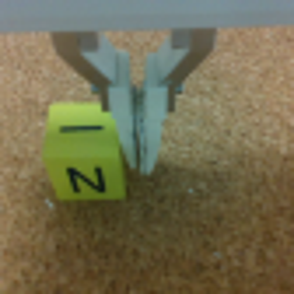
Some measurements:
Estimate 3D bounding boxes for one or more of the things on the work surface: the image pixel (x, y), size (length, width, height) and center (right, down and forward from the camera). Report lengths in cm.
- yellow letter block: [82, 159], [7.6, 3.4, 3.9], [-3.3, -1.3, 19.5] cm

